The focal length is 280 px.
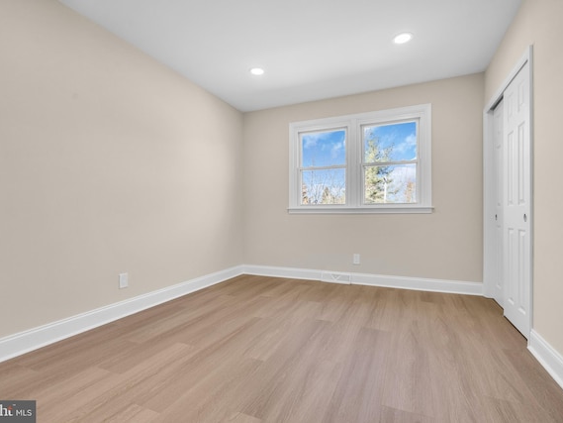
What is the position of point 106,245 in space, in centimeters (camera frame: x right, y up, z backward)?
(-156, -30, -250)

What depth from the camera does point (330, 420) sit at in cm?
129

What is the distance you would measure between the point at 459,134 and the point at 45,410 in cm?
429

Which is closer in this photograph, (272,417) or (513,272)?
(272,417)

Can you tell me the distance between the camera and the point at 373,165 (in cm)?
382

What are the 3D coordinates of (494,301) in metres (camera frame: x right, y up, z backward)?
(2.32, -0.98, -3.02)

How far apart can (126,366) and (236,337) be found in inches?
30.0

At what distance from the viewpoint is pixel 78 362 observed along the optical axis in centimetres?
184

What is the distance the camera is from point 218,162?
157 inches

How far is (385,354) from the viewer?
1.92 meters

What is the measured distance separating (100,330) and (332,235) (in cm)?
286

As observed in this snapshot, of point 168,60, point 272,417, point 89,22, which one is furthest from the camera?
point 168,60

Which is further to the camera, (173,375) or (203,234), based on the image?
(203,234)

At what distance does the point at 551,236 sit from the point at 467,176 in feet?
5.81

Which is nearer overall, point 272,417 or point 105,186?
point 272,417

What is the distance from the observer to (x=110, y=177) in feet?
8.33

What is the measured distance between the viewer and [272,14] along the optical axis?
7.59 ft

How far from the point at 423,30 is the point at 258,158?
2.72m

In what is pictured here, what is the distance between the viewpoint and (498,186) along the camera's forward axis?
118 inches

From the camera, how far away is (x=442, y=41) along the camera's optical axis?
2645 mm

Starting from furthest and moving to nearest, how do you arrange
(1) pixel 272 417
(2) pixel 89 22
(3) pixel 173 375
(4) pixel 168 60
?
(4) pixel 168 60, (2) pixel 89 22, (3) pixel 173 375, (1) pixel 272 417

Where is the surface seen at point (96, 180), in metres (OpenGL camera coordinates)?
(-1.60, 0.27, -2.42)

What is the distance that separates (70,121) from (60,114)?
0.25ft
